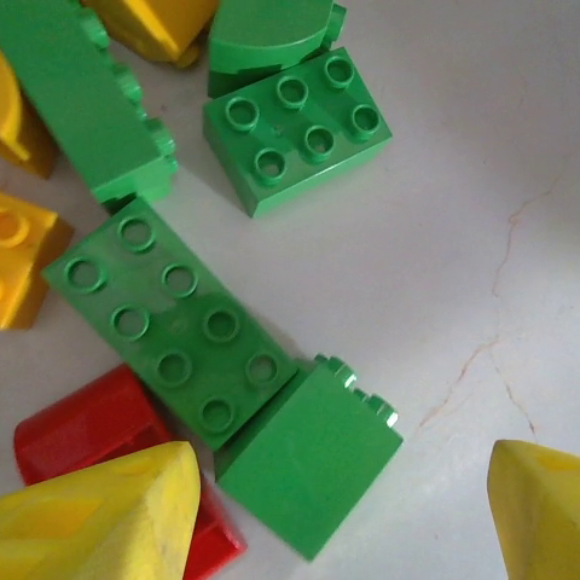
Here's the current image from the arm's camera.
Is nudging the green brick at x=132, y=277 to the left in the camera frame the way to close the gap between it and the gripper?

no

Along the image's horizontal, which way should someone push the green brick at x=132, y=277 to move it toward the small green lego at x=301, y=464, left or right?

right

